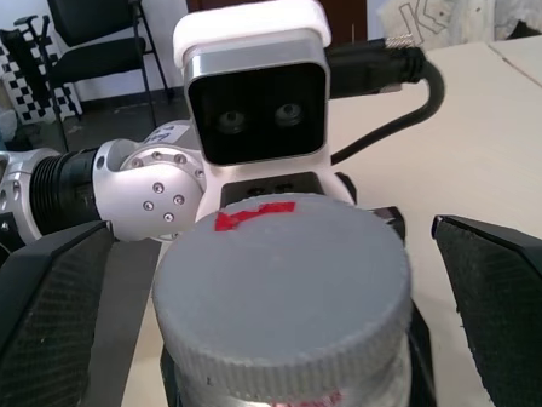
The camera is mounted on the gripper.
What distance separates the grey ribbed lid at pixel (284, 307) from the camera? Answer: 0.079 m
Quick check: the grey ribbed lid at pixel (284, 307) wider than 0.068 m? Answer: no
